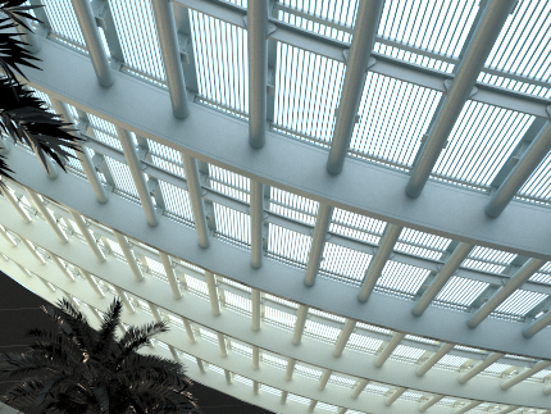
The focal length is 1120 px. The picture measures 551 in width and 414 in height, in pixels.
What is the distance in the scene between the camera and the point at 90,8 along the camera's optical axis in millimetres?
11821

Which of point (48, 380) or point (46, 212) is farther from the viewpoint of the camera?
point (48, 380)

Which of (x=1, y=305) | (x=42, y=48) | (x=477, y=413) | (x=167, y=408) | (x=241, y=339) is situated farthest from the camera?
(x=1, y=305)

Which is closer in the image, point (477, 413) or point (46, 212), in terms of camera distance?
point (46, 212)

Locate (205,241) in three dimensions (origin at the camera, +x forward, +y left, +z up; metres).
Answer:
(18.92, 1.17, -0.58)

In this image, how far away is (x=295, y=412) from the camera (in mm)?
36629

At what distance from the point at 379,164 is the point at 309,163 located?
2.75ft

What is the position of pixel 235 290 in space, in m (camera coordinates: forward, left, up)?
(22.38, 0.80, -1.65)

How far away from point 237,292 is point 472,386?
617 cm

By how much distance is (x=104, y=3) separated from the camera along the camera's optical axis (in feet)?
40.4

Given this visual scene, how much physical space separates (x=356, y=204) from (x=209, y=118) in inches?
78.8

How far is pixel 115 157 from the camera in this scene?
1670 centimetres

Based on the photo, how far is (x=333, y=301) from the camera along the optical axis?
62.7ft

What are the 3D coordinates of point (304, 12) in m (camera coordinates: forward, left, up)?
(10.67, -0.26, 1.72)

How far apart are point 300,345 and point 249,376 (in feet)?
20.3

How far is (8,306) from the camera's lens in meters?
38.0

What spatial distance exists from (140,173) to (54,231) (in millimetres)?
8424

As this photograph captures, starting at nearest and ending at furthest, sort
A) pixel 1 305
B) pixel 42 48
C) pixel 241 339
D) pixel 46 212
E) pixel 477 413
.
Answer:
1. pixel 42 48
2. pixel 46 212
3. pixel 241 339
4. pixel 477 413
5. pixel 1 305

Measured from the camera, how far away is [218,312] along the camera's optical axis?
978 inches

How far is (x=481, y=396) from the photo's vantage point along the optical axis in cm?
2477

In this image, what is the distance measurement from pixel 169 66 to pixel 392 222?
3.24m

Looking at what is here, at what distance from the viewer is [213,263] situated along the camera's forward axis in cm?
1927
